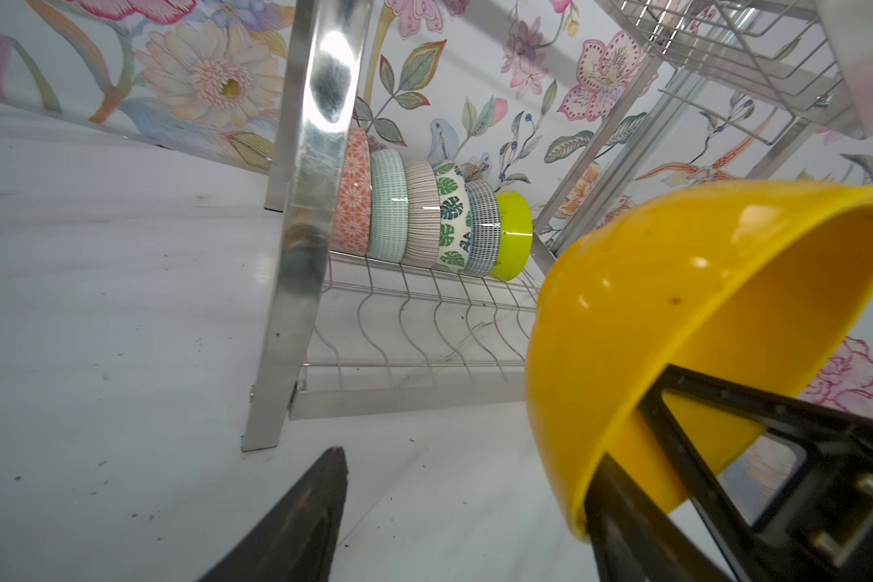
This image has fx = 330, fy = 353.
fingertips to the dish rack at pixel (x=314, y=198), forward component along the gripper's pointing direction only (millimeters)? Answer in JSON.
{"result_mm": 83}
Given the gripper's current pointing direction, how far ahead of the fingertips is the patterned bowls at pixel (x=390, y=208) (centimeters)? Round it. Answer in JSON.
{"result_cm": 24}
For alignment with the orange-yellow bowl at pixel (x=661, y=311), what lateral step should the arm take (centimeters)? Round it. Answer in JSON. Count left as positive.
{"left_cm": -4}
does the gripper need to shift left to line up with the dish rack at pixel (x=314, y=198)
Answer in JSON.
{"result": true}
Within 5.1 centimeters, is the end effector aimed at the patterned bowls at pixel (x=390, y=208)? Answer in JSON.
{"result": false}
